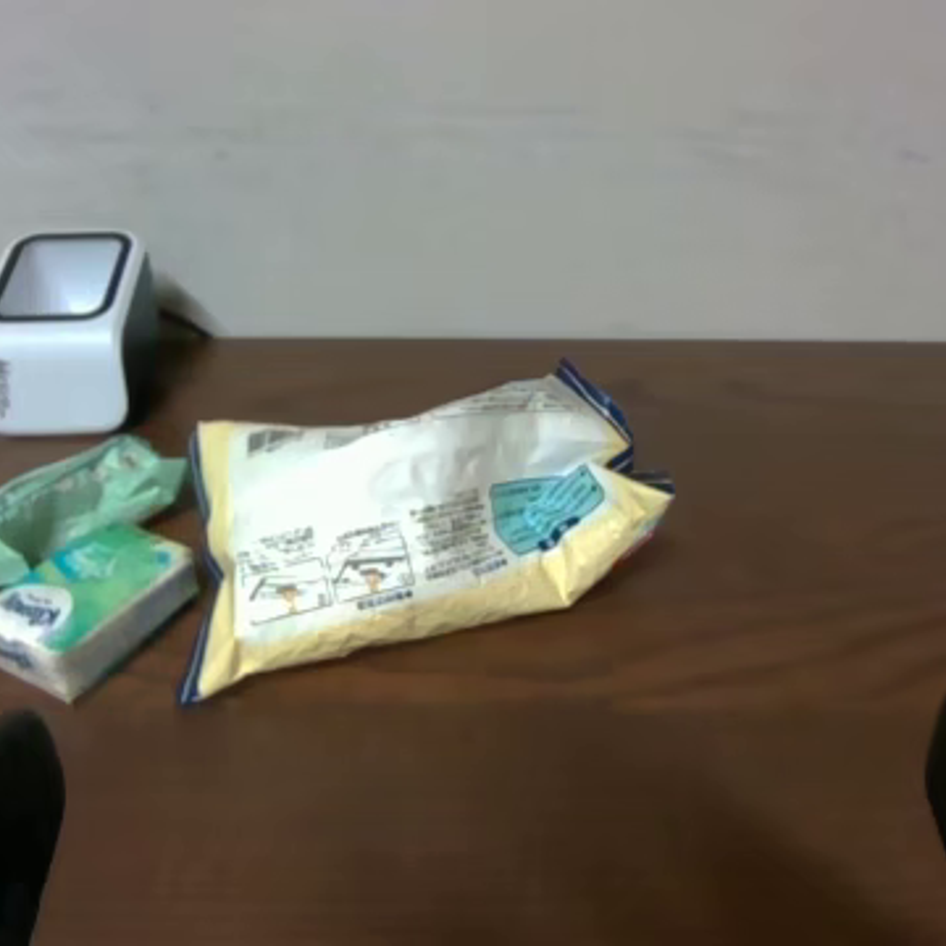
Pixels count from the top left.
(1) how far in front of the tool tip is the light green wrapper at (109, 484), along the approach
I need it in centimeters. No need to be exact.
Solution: 28
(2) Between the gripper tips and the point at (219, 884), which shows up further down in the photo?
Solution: the point at (219, 884)
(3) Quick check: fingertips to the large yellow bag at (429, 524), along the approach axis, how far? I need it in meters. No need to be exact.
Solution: 0.22
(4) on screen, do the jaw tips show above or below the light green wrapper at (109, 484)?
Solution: below
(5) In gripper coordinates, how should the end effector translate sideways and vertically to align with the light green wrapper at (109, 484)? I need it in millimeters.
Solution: 173 left, 99 down
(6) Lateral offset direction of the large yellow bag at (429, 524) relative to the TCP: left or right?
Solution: left
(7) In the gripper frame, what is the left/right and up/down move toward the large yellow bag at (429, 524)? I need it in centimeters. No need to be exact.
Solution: 2 left, 9 down
